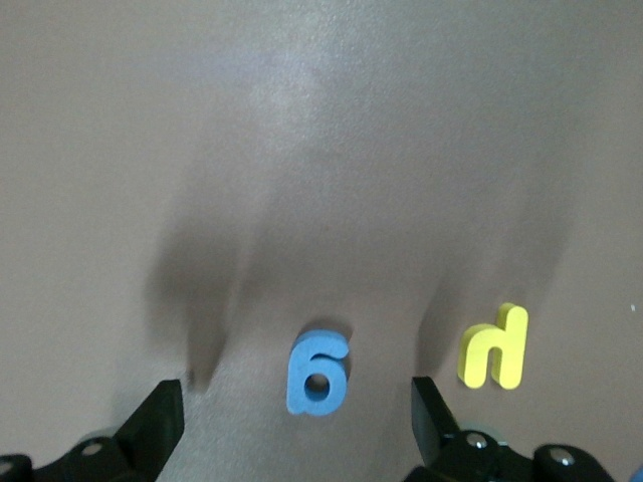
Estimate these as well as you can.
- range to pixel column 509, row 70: 14.7 cm
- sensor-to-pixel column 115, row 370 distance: 15.5 cm
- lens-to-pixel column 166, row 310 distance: 15.3 cm
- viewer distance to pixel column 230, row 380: 15.7 cm
